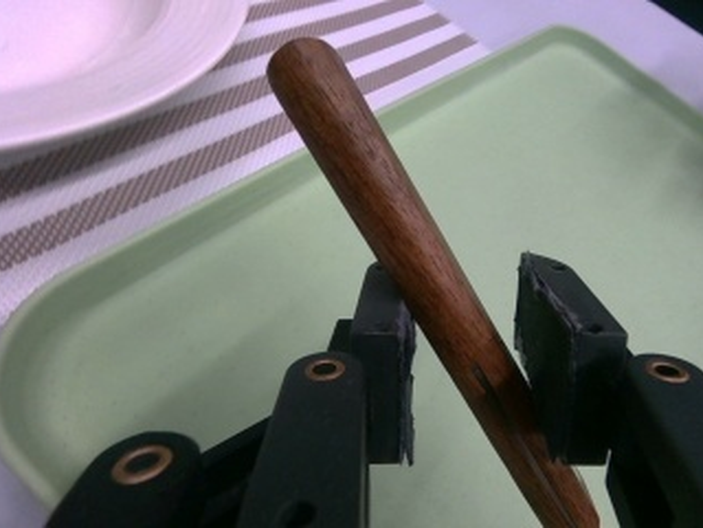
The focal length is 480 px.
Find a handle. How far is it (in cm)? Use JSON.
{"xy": [313, 82], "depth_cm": 7.6}
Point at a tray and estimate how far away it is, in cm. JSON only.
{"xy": [567, 166], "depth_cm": 25.5}
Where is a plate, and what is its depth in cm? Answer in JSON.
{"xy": [93, 80], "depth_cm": 14.6}
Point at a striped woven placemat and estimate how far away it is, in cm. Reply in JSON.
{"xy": [56, 201], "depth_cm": 15.0}
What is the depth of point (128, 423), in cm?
12.1
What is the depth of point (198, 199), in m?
0.169
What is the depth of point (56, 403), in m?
0.118
